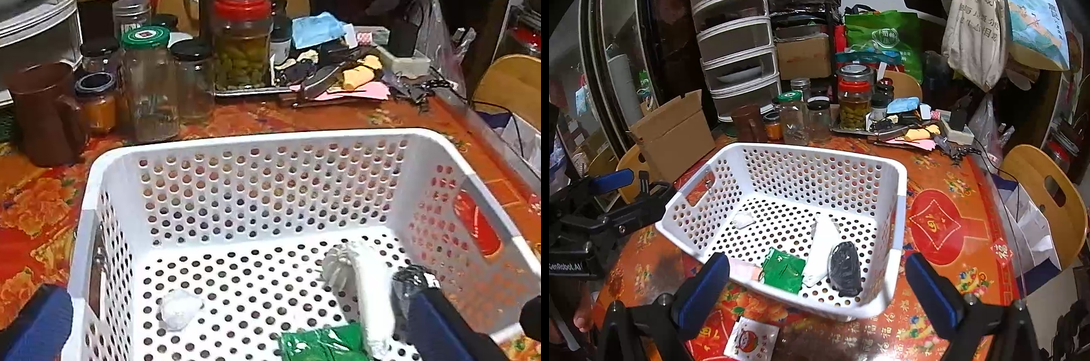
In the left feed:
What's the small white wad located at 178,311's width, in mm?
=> 33
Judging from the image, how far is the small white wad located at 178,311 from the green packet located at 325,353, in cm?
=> 12.4
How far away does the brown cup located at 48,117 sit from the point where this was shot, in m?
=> 0.443
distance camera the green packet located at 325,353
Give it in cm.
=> 28.6
